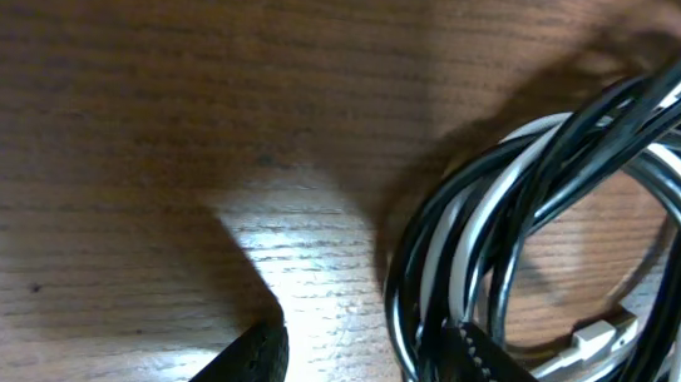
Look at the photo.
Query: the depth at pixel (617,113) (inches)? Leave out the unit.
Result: 3.3
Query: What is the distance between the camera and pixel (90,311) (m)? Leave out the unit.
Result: 0.082
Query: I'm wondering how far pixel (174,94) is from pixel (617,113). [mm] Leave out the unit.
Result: 89
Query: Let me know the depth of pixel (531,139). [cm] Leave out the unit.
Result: 8.6
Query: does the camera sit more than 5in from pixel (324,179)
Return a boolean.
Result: False
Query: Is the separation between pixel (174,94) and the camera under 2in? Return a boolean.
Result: False
